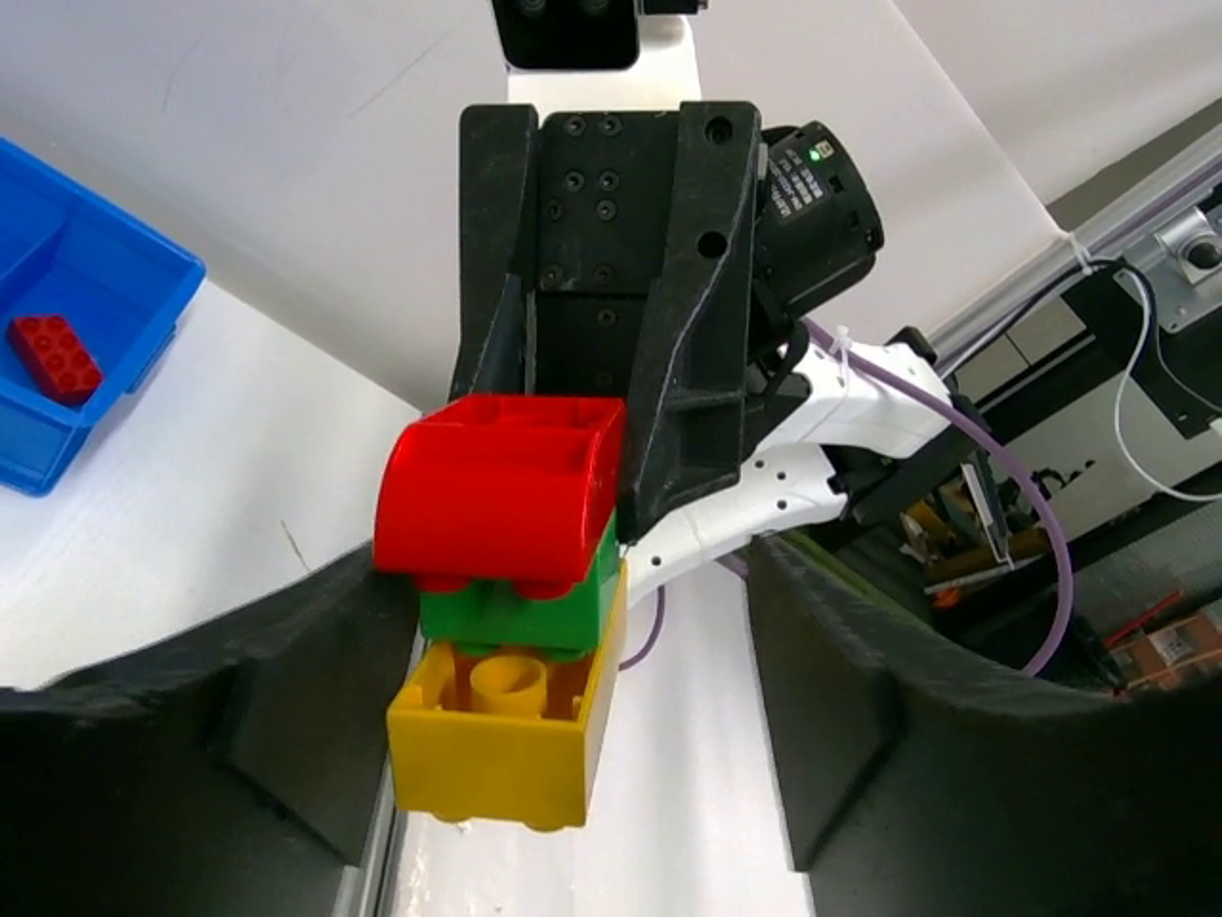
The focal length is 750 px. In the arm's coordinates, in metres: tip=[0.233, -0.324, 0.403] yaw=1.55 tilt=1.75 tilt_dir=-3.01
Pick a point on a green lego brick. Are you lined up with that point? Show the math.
Green lego brick: pixel (482, 616)
Spot straight below the gripper: (580, 549)
Offset right in the picture ≈ -0.016 m
Offset up in the picture ≈ -0.024 m
Picture right, in the arm's axes = (cos(yaw), sin(yaw)) = (cos(1.55), sin(1.55)) = (0.021, 1.000)
Picture up, in the arm's axes = (-sin(yaw), cos(yaw)) = (-1.000, 0.021)
Move = offset right * picture right + offset up * picture up = -0.016 * (0.021, 1.000) + (-0.024) * (-1.000, 0.021) = (0.024, -0.017) m
Goal = tip + move = (0.233, -0.324) + (0.024, -0.017) = (0.257, -0.341) m
Distance to move = sqrt(0.024^2 + (-0.017)^2) = 0.029 m
Lined up (within 0.02 m)? 0.029 >= 0.02, so no
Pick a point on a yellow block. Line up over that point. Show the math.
Yellow block: pixel (478, 753)
Spot straight below the gripper: (580, 549)
Offset right in the picture ≈ -0.009 m
Offset up in the picture ≈ -0.044 m
Picture right, in the arm's axes = (cos(yaw), sin(yaw)) = (cos(1.55), sin(1.55)) = (0.021, 1.000)
Picture up, in the arm's axes = (-sin(yaw), cos(yaw)) = (-1.000, 0.021)
Move = offset right * picture right + offset up * picture up = -0.009 * (0.021, 1.000) + (-0.044) * (-1.000, 0.021) = (0.044, -0.010) m
Goal = tip + move = (0.233, -0.324) + (0.044, -0.010) = (0.277, -0.334) m
Distance to move = sqrt(0.044^2 + (-0.010)^2) = 0.045 m
Already lined up (within 0.02 m)? 0.045 >= 0.02, so no
